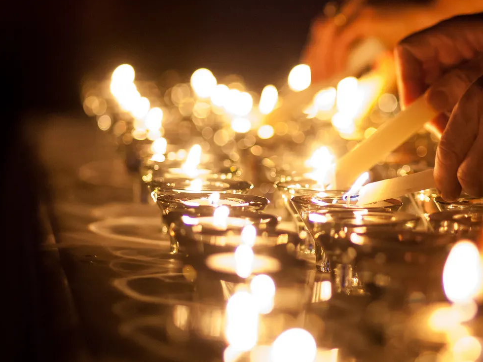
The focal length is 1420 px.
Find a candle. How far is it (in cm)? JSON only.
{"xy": [383, 142], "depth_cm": 83.6}
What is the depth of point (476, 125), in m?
0.788
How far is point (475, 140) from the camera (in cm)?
79.2
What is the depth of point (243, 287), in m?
0.647
